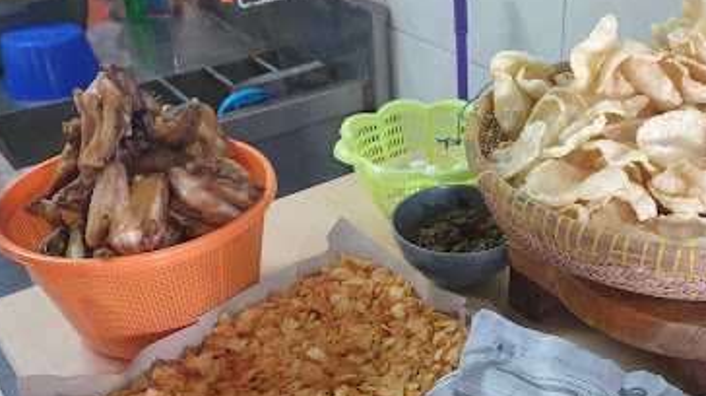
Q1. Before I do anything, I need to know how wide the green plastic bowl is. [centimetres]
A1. 17.1cm.

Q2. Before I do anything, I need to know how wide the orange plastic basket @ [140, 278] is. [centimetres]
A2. 26.8cm.

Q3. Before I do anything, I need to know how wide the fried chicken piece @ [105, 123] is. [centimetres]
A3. 5.3cm.

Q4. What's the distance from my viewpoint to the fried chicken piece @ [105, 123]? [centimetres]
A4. 118.5cm.

